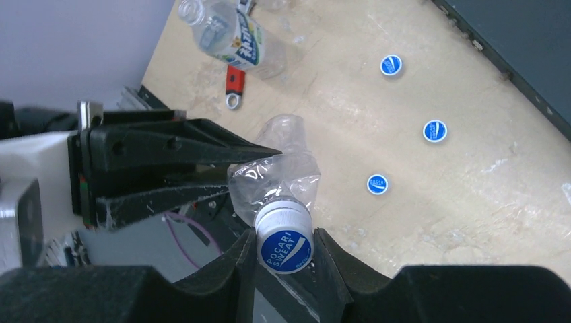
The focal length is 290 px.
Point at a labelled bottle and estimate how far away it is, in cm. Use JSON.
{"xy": [232, 38], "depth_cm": 37.7}
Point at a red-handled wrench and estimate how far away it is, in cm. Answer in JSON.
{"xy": [232, 83], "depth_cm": 53.4}
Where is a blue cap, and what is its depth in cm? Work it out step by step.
Pixel: (435, 131)
Opposite edges: (423, 131), (446, 131)
Apparent size = 446 - 423 = 23 px
Physical size ≈ 2.8 cm
Distance = focal length × physical size / apparent size = 290 × 2.8 / 23 = 35.3 cm
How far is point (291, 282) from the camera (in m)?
0.489
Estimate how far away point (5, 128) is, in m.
0.183
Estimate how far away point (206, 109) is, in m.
0.585
